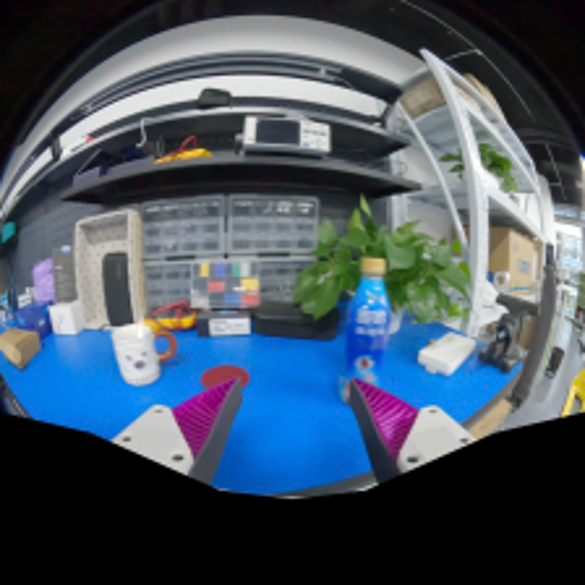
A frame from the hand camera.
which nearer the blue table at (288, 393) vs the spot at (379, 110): the blue table at (288, 393)
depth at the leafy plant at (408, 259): 354 mm
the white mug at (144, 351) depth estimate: 311 mm
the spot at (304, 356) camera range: 475 mm
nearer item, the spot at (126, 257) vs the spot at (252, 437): the spot at (252, 437)
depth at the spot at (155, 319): 540 mm
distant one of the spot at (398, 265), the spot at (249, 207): the spot at (249, 207)
